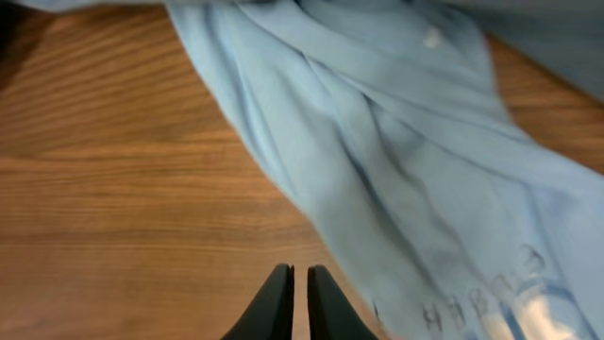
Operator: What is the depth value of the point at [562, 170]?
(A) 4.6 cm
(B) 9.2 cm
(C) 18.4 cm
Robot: C
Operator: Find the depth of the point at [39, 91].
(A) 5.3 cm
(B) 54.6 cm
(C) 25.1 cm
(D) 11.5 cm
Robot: C
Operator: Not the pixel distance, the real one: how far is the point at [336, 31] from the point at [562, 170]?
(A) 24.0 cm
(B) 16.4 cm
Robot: B
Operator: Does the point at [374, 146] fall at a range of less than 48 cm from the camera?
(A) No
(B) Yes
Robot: B
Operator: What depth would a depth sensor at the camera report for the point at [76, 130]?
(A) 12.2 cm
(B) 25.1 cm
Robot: B
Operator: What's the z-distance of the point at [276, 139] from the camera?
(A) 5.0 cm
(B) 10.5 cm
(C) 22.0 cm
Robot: C
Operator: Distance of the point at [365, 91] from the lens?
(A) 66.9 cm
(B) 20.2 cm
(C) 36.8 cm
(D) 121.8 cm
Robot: B
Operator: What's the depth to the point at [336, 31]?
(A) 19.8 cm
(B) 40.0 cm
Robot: A
